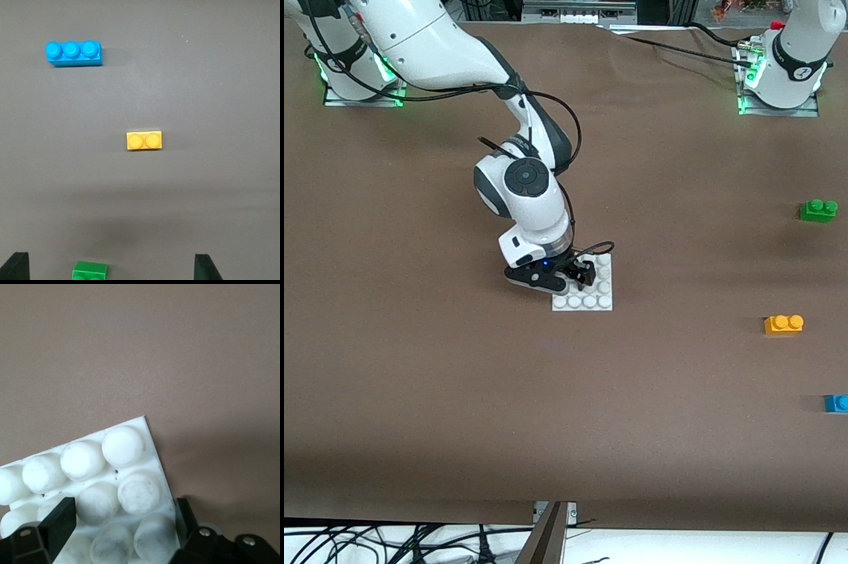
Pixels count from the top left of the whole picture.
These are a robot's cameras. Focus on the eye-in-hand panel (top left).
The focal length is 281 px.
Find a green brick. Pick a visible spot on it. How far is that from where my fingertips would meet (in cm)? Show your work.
Where the fingertips would meet: pixel (113, 259), depth: about 16.4 cm
Green brick: pixel (89, 275), depth: about 52.6 cm
Ahead = object depth - fingertip depth = 52.6 - 16.4 = 36.2 cm
Right of the fingertips: about -6.7 cm
Down from the fingertips: about 16.7 cm
Straight-line distance = sqrt(ahead^2 + right^2 + down^2) = sqrt(36.2^2 + (-6.7)^2 + 16.7^2) = 40.4 cm
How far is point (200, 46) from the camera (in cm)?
52.1
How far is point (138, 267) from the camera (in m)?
0.56
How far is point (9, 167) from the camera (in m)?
0.55
